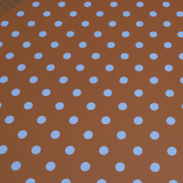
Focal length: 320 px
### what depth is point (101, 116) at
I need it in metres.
The camera is 0.338 metres from point (101, 116).

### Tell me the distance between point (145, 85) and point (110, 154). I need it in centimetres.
8.9 centimetres

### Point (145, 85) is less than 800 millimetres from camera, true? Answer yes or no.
yes

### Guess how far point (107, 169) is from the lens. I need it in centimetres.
Estimated at 30.6 centimetres.

